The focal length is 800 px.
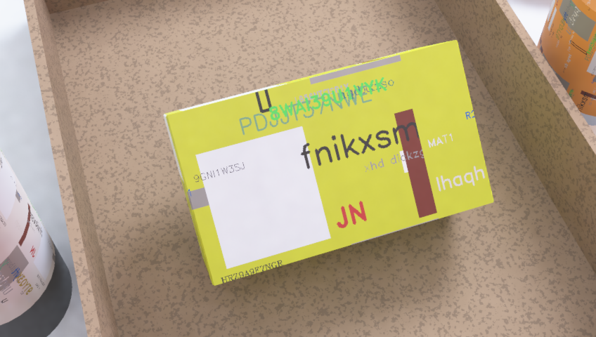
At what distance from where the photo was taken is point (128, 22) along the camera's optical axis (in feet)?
2.010

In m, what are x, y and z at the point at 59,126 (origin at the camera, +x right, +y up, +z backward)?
(-0.140, 0.025, -0.470)

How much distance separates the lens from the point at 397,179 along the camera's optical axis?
45.0 cm

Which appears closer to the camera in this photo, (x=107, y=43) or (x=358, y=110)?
(x=358, y=110)

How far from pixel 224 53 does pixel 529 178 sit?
0.776ft

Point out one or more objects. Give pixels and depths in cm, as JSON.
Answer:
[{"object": "box", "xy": [329, 160], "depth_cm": 44.2}]

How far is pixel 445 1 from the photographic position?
0.601 meters

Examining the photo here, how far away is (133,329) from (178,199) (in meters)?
0.092

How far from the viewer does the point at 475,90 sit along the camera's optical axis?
0.572 meters

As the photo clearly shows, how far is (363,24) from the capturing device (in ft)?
1.998

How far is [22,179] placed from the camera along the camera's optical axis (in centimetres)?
53.9

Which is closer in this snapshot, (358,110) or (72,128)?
(358,110)

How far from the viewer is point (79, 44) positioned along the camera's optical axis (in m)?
0.601

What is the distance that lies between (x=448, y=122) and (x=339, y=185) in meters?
0.072

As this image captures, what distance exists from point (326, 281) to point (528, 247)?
129mm

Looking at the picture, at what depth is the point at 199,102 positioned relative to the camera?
0.569 meters

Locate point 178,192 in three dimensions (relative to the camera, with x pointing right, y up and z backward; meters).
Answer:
(-0.079, -0.016, -0.528)

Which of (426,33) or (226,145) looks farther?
(426,33)
